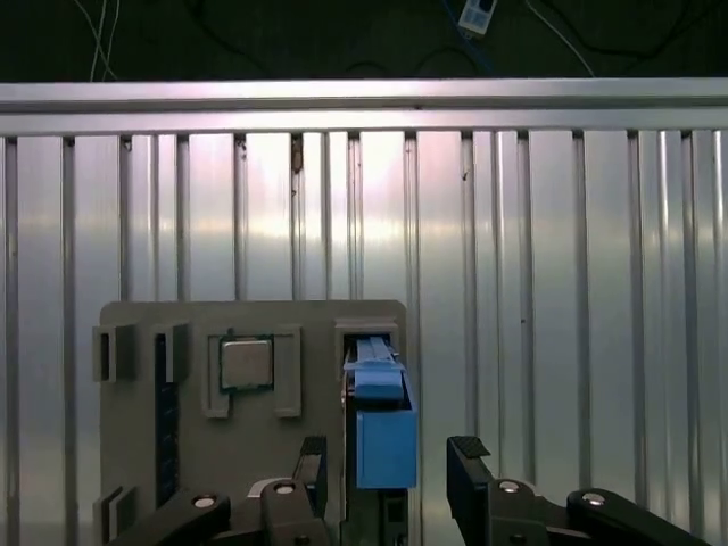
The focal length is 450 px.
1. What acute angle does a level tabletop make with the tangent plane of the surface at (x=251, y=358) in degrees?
12
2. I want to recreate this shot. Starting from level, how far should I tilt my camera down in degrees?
88
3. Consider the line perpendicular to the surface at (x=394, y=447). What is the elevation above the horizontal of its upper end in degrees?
88
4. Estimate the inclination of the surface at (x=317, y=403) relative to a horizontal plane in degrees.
1
